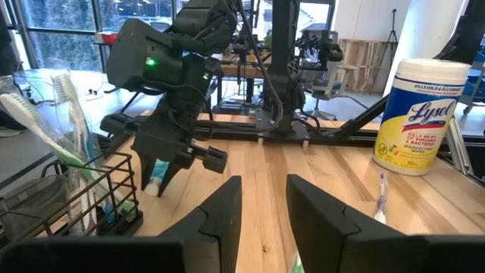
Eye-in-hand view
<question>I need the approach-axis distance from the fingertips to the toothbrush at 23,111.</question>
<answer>11.6 centimeters</answer>
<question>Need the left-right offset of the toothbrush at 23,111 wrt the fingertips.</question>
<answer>left by 20.9 centimeters</answer>
